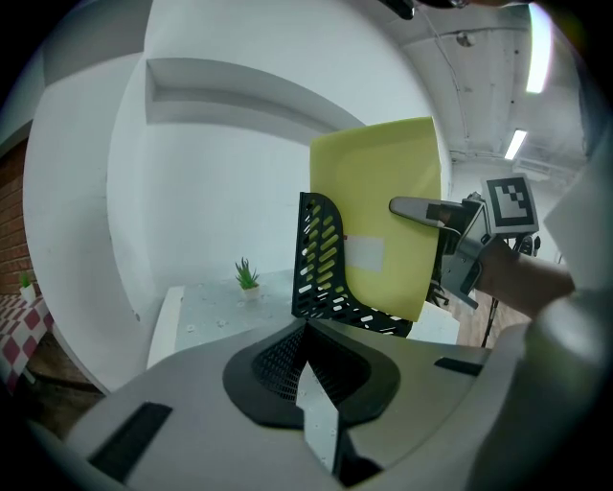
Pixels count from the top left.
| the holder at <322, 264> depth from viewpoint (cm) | 28.9 |
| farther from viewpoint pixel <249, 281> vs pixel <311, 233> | pixel <249, 281> |
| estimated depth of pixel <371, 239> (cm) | 22.3 |
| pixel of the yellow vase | Not in frame. |
